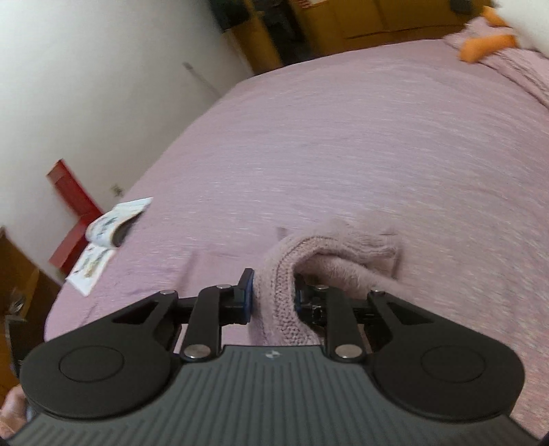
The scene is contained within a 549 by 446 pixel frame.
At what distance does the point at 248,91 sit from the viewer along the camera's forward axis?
3.896 ft

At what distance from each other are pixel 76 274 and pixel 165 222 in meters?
0.45

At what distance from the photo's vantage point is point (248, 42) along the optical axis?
103.62 inches

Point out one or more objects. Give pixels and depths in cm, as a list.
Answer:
- bed (343, 137): 54.7 cm
- pink knit garment (329, 254): 14.0 cm

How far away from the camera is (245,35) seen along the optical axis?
8.397 feet

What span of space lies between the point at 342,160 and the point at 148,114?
6.755 ft

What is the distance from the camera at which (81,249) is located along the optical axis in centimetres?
112.1

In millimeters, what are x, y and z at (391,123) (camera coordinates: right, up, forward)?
(267, 206, 513)

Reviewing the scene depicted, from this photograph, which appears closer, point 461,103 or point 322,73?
point 461,103

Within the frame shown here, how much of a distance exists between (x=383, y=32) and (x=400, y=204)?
2384mm

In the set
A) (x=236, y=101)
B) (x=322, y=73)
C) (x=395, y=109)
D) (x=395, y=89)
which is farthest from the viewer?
(x=236, y=101)

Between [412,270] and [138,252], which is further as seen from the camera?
[138,252]

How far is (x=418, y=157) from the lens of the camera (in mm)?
407

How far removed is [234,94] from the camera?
1267 millimetres

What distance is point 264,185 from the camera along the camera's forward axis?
0.54 m

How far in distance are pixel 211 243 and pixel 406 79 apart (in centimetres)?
73.7

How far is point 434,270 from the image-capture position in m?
0.26

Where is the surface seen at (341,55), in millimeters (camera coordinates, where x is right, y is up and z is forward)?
(357, 833, 1125)
